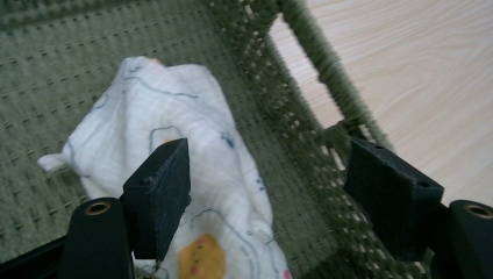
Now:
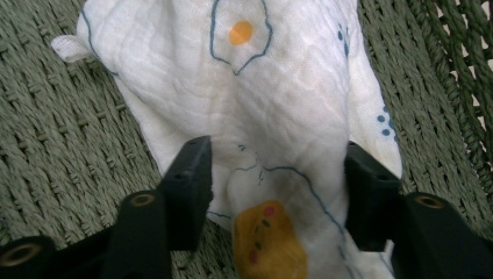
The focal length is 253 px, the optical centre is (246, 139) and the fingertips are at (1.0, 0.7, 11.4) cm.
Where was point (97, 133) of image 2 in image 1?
[63, 217]
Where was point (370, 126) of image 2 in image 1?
[252, 185]
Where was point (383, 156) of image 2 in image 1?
[260, 204]
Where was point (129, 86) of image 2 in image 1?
[97, 182]
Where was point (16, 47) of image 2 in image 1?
[8, 162]
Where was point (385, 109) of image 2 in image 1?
[259, 176]
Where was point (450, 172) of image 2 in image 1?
[307, 218]
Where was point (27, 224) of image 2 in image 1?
out of view
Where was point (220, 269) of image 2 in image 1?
out of view
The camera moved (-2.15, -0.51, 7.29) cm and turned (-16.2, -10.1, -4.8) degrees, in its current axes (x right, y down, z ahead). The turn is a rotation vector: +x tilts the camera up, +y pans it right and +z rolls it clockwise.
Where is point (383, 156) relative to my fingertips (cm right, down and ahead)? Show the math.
In image 1: (260, 204)
Lens distortion: small
With the camera's turn undone = (260, 204) rotated by (16.2, 10.1, 4.8) degrees = (302, 134)
Parallax in x = 302 - 383 = -81 px
Pixels from centre = 302 - 246 = 56 px
Depth = (focal length · move right - pixels from centre · move ahead) / parallax = (253 · (-2.15) - 56 · 7.29) / (-81) = (-543.95 - 408.24) / (-81) = -952.19 / (-81) = 11.8 cm
Right of the camera = (x - centre x) · depth / focal length = (383 - 246) · 11.8 / 253 = 6.4 cm
Down from the camera = (y - centre y) · depth / focal length = (156 - 139) · 11.8 / 253 = 0.8 cm
From the fingertips = (right, down, depth) - fingertips = (6.4, 0.8, 11.8) - (1.0, 0.7, 11.4) = (5.4, 0.1, 0.4) cm
Would the fingertips close on that exact spot? no
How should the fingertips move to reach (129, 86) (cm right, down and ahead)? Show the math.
In image 1: (97, 182)
Lens distortion: small, but the parallax is too slight for a reliable depth
Estimated depth ≈ 9.8 cm
Right of the camera = (x - centre x) · depth / focal length = (129 - 246) · 9.8 / 253 = -4.5 cm
Down from the camera = (y - centre y) · depth / focal length = (86 - 139) · 9.8 / 253 = -2.1 cm
From the fingertips = (right, down, depth) - fingertips = (-4.5, -2.1, 9.8) - (1.0, 0.7, 11.4) = (-5.5, -2.8, -1.6) cm
Would the fingertips close on that exact spot? no
